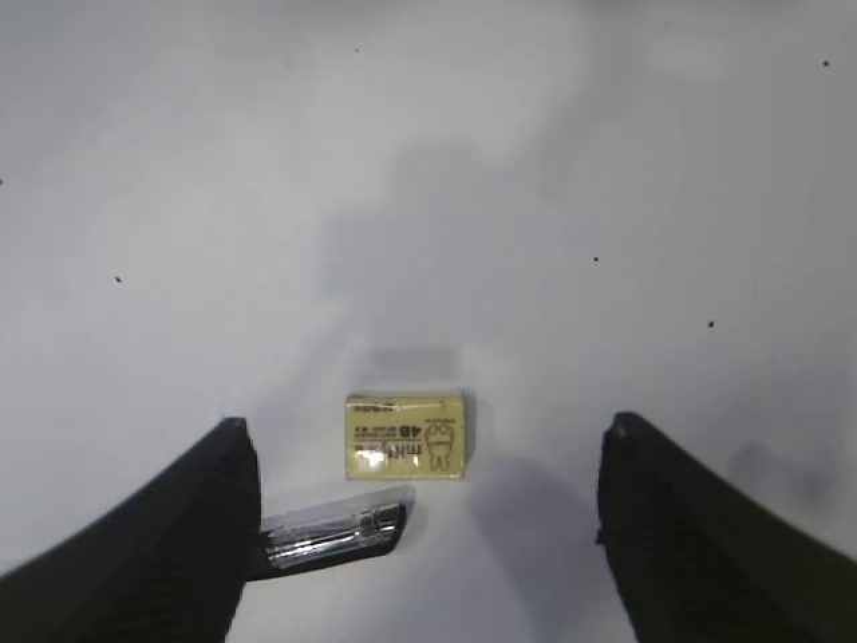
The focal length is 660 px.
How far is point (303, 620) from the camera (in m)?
0.187
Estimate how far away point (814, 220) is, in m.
0.178
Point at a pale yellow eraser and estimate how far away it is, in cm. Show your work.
Location: (399, 436)
Opposite edges: (347, 436), (465, 436)
Size in the image = 465 − 347 = 118 px
True size ≈ 3.1 cm
Distance = focal length × true size / size in the image = 660 × 3.1 / 118 = 17.3 cm
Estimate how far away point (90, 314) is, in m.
0.191
